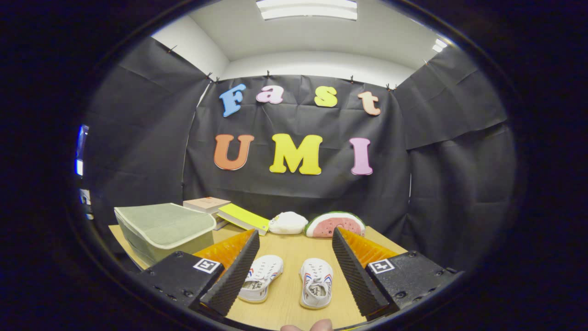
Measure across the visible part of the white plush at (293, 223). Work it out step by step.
Actual size: about 19.1 cm
Edge pixels: (268, 223), (308, 223)
Size in the image = 308 - 268 = 40 px
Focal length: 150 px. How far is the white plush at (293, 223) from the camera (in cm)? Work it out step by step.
Distance = focal length * actual size / size in the image = 150 * 19.1 / 40 = 71.6 cm
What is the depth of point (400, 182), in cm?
94.3
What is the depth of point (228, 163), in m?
1.027
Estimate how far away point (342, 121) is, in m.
1.063
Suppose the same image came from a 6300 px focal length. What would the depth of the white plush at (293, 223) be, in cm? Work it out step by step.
Distance = focal length * actual size / size in the image = 6300 * 19.1 / 40 = 3008.3 cm
